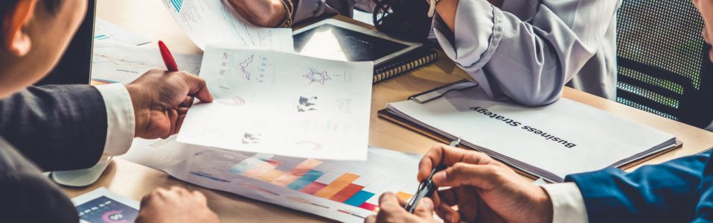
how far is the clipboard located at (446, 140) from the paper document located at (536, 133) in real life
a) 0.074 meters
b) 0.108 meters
b
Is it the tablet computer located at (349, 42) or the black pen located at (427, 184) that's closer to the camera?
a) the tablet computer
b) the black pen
b
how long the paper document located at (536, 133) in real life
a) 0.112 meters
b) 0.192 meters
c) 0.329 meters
c
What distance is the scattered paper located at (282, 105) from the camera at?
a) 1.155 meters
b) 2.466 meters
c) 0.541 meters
a
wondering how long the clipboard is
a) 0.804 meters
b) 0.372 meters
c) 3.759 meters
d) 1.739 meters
b
